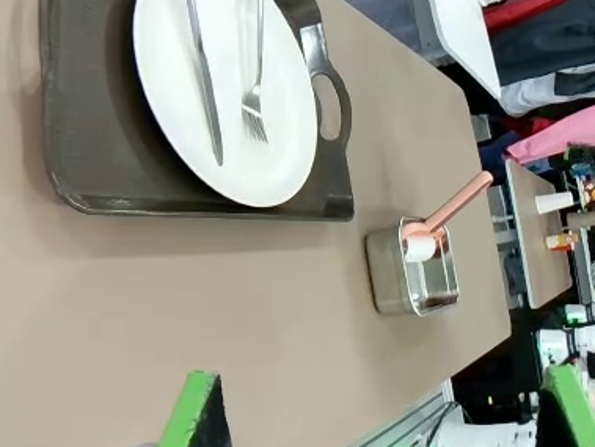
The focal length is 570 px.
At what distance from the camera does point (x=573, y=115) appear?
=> The depth is 1956mm.
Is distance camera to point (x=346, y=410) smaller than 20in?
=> no
